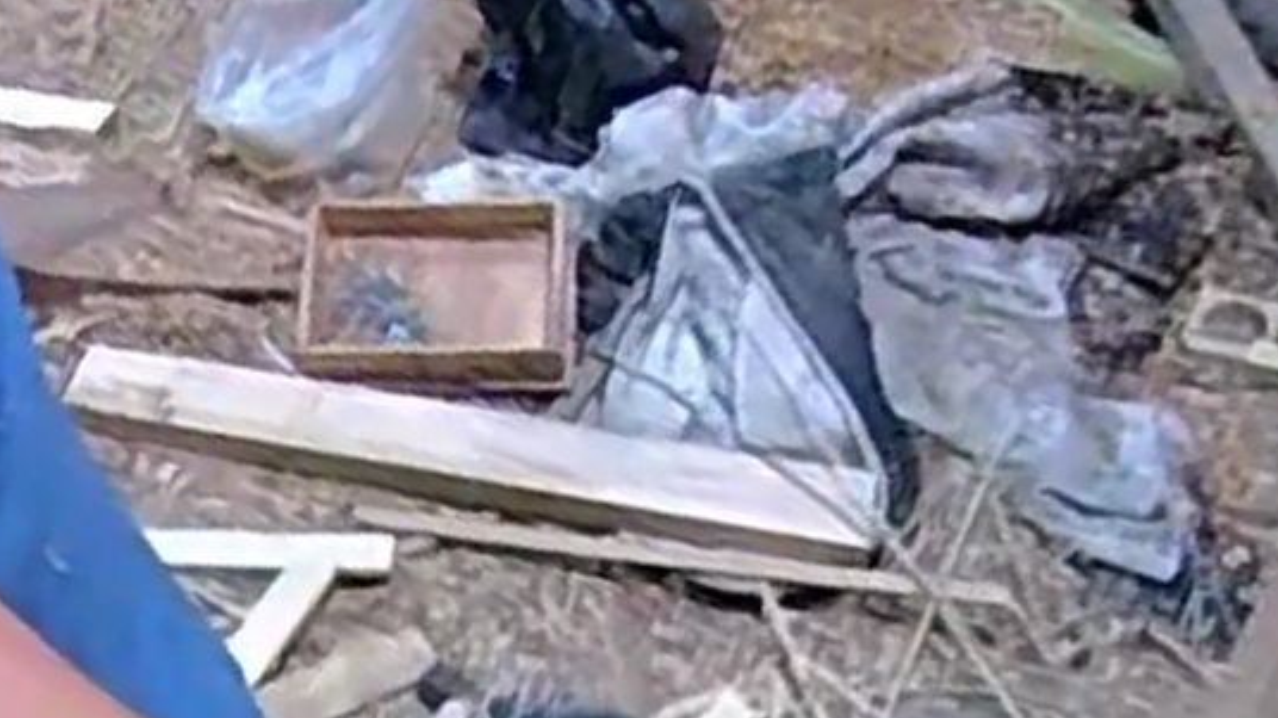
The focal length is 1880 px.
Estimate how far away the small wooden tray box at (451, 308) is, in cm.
111.3
